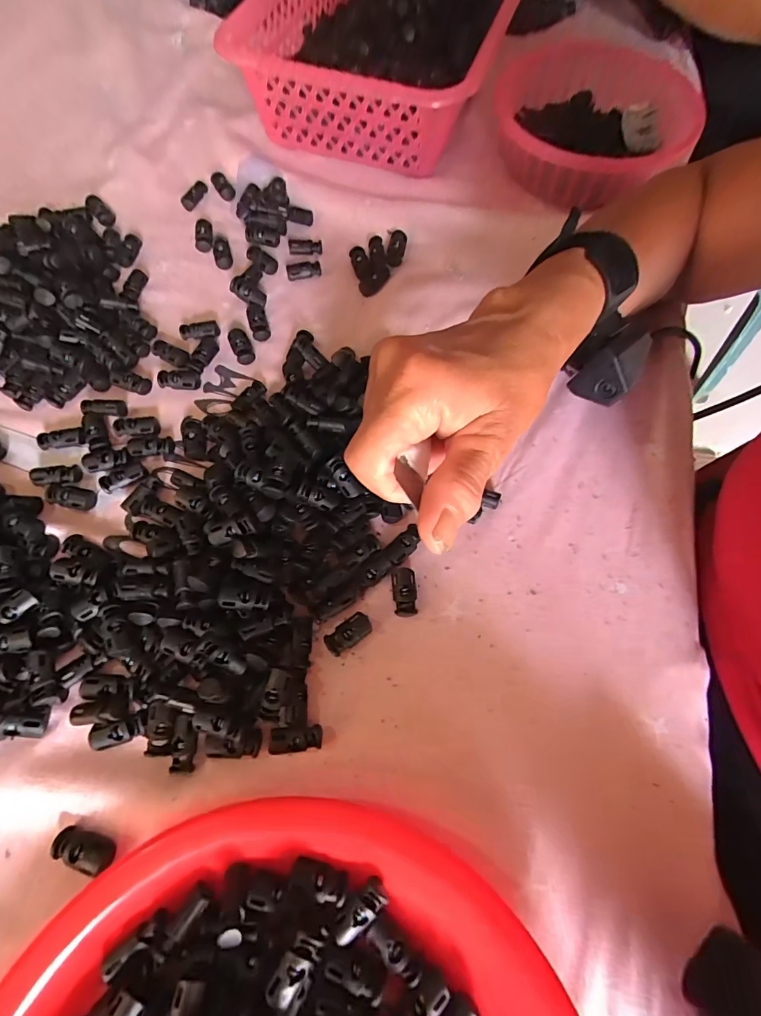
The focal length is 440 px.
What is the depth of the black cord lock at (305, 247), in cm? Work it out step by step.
Endpoints: (288, 246), (322, 248)
Real size ≈ 2.9 cm
Apparent size = √((322 − 288)² + (248 − 246)²) = 34 px
Depth = focal length × real size ÷ apparent size = 440 × 2.9 ÷ 34 = 37.5 cm
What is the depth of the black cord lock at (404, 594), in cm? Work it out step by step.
Endpoints: (402, 566), (406, 617)
Real size ≈ 3.0 cm
Apparent size = √((406 − 402)² + (617 − 566)²) = 51 px
Depth = focal length × real size ÷ apparent size = 440 × 3.0 ÷ 51 = 25.9 cm
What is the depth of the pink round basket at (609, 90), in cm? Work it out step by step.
Endpoints: (495, 119), (704, 119)
Real size ≈ 18.8 cm
Apparent size = 704 − 495 = 209 px
Depth = focal length × real size ÷ apparent size = 440 × 18.8 ÷ 209 = 39.6 cm
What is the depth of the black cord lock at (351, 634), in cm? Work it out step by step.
Endpoints: (328, 650), (369, 618)
Real size ≈ 3.0 cm
Apparent size = √((369 − 328)² + (650 − 618)²) = 52 px
Depth = focal length × real size ÷ apparent size = 440 × 3.0 ÷ 52 = 25.4 cm
